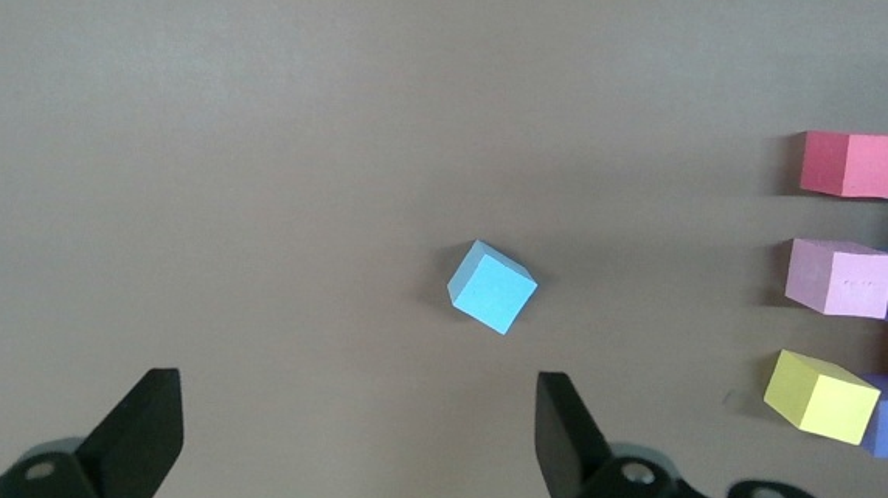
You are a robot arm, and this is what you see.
The blue block at pixel <489, 287> is located 0.422 metres from the end effector's fingertips.
